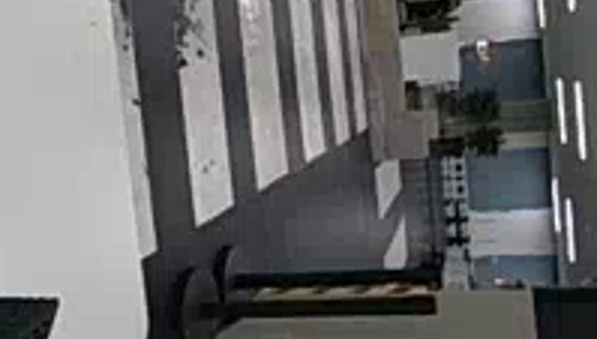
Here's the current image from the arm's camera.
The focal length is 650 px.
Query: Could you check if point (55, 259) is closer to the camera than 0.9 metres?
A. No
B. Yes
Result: B
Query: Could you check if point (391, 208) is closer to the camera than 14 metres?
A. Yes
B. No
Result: A
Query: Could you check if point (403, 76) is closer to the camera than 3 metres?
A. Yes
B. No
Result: B
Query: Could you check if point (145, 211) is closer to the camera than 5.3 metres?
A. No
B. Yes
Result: B
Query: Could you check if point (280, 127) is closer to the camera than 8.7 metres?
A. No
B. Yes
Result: B
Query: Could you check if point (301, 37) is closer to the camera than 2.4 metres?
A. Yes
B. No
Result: B
